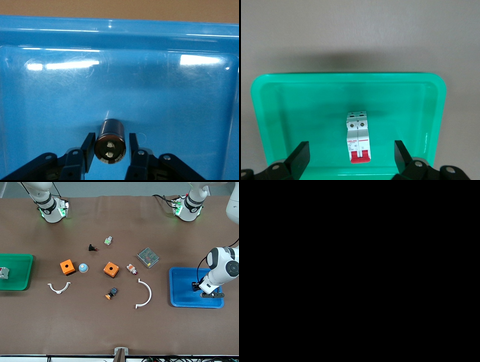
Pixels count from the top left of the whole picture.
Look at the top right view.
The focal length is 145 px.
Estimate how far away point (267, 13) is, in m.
0.23
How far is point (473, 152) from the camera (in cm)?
32.2
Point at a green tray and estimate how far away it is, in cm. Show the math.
Location: (278, 112)
Edge pixels: (258, 126), (440, 126)
Size in the image = 440 - 258 = 182 px
Physical size ≈ 33.6 cm
Distance from the camera = focal length × physical size / size in the image = 145 × 33.6 / 182 = 26.8 cm
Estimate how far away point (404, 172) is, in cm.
9.3
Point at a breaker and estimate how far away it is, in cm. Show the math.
Location: (358, 136)
Edge pixels: (355, 112), (360, 163)
Size in the image = √((360 - 355)² + (163 - 112)²) = 51 px
Physical size ≈ 8.9 cm
Distance from the camera = focal length × physical size / size in the image = 145 × 8.9 / 51 = 25.3 cm
